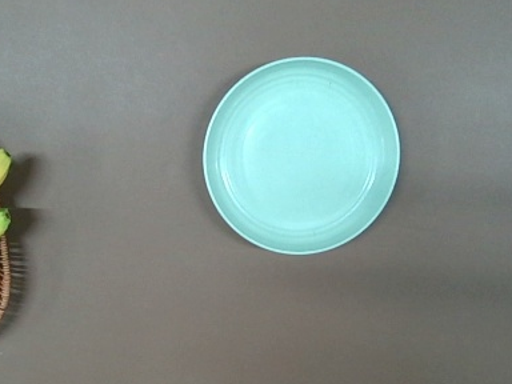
What's the pale mint plate located at (302, 154)'s width? Reply in plain English. 199 millimeters
Please tell me the depth of the pale mint plate located at (302, 154) as seen from the camera. Reply in plain English. 544 millimeters from the camera.
